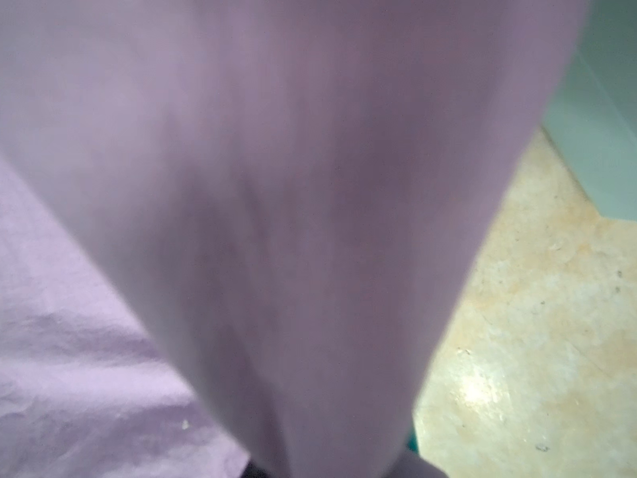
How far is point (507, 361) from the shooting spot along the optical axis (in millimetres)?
183

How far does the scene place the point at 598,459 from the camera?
0.182 m

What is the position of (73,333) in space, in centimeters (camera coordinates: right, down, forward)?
(-12.4, 4.4, 12.6)

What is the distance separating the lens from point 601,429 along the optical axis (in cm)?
17.9

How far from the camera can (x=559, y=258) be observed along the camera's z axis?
0.553 ft

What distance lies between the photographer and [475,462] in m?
0.198

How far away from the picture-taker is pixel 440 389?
7.63 inches

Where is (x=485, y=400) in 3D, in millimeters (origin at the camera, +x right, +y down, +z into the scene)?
(111, 101, 190)

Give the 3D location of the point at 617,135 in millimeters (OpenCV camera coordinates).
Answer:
(131, -42, 126)

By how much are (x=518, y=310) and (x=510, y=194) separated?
0.068m

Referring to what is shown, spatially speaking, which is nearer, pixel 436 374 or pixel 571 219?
pixel 571 219

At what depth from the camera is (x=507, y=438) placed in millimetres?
191

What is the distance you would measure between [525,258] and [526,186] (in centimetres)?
4.1

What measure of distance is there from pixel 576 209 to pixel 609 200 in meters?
0.015

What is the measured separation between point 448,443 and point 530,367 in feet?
0.247

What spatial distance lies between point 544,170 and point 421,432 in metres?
0.181

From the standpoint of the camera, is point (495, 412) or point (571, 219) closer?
point (571, 219)

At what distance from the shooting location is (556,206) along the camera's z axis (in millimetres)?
164

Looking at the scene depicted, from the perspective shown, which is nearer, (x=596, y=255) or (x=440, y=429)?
(x=596, y=255)

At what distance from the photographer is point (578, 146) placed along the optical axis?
147 millimetres
